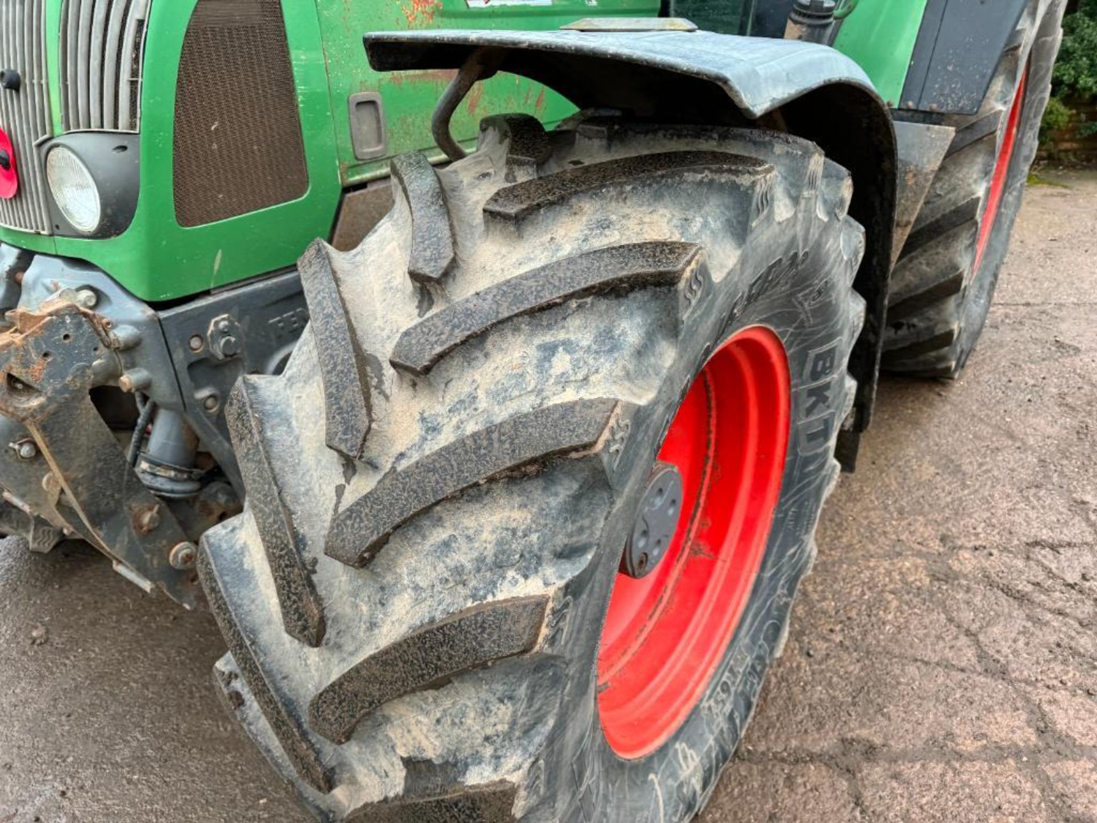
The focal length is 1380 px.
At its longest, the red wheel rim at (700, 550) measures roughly 0.8 meters.
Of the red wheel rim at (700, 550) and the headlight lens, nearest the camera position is the headlight lens.
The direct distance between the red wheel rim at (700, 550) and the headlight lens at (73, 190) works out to 1.3 meters.
